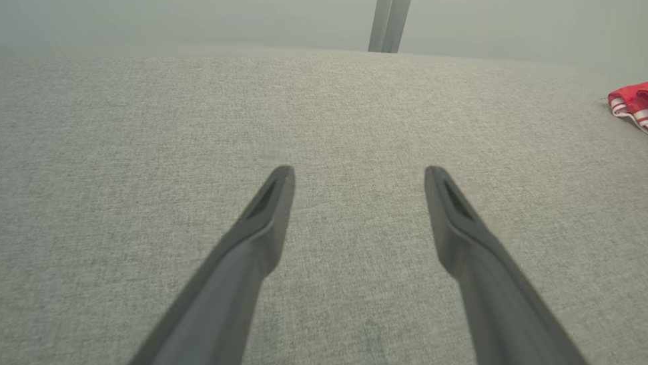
From where the picture was taken, pixel [97, 345] is about one hundred thirty-eight millimetres away.
The distance separating pixel [463, 43] and pixel [301, 363] is roughly seven hundred seventy-eight millimetres.
The depth of pixel [301, 363] is one hundred forty-one millimetres.
